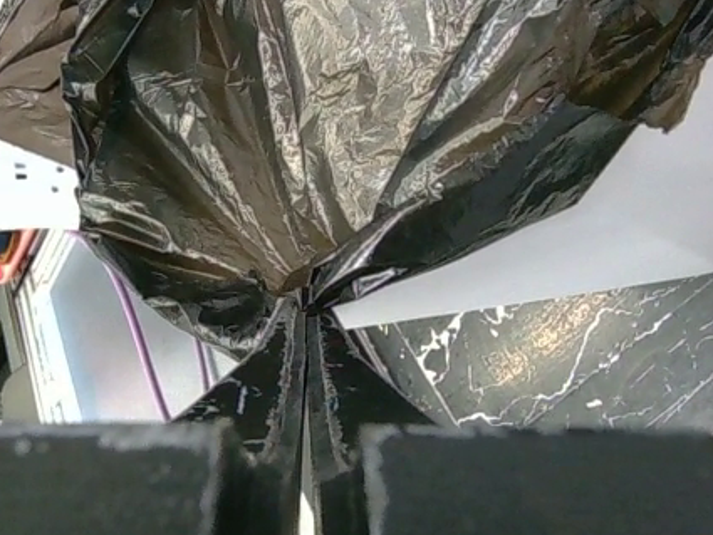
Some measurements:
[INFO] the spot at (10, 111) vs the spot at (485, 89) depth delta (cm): 17.2
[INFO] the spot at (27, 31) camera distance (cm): 27.1
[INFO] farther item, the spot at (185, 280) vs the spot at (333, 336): spot at (185, 280)
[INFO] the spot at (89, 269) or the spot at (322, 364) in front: spot at (322, 364)
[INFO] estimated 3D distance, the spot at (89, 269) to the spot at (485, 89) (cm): 85.4
